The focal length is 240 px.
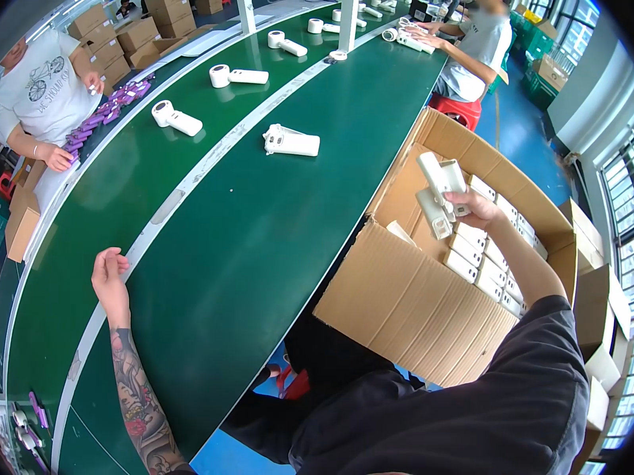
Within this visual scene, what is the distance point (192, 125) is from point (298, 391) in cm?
70.7

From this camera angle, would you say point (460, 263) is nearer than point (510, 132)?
Yes

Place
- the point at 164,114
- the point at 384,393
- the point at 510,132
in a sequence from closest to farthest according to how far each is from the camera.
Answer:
the point at 384,393 < the point at 164,114 < the point at 510,132

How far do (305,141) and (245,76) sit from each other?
0.32 meters

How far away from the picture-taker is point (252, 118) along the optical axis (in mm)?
495

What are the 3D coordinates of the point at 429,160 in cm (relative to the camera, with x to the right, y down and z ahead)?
(22.0, -14.9, 42.0)

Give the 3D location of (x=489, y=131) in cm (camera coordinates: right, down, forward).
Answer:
(149.8, -92.2, 156.7)

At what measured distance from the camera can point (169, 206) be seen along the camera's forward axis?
16.16 inches

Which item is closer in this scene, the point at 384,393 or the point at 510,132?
the point at 384,393

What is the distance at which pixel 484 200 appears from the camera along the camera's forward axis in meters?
0.37

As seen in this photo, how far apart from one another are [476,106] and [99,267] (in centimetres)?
174.8

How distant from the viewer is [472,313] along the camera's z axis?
376 millimetres

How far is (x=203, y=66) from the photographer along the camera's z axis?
643 mm

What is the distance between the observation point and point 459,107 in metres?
1.07

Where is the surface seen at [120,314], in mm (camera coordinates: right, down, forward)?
(-319, 124, 285)

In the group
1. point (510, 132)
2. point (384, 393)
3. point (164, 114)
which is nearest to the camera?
point (384, 393)

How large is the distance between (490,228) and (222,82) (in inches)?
29.38

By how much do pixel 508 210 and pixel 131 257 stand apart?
3.231 ft

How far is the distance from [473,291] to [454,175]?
0.23m

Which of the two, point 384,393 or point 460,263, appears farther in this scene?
point 460,263

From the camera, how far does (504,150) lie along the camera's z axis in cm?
153.0

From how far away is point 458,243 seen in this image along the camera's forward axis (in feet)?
1.76

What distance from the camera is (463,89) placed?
930mm
